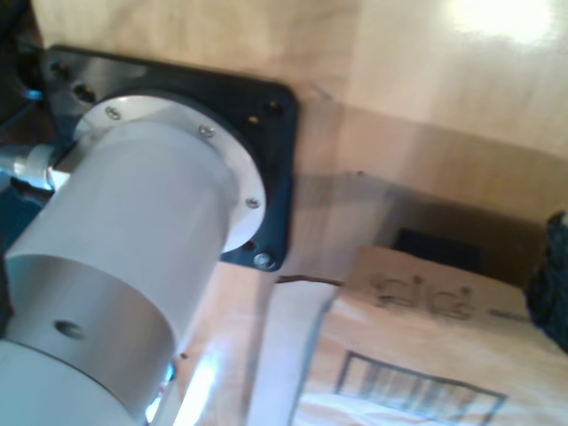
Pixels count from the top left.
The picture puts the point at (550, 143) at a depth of 10.7 in.
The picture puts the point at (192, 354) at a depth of 19.3 in.
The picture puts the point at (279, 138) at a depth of 12.0 in.
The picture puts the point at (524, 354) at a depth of 9.2 in.
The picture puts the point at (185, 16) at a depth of 10.9 in.
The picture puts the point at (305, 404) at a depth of 11.8 in.
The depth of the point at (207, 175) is 11.4 in.
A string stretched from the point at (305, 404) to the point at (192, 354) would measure 8.4 in.
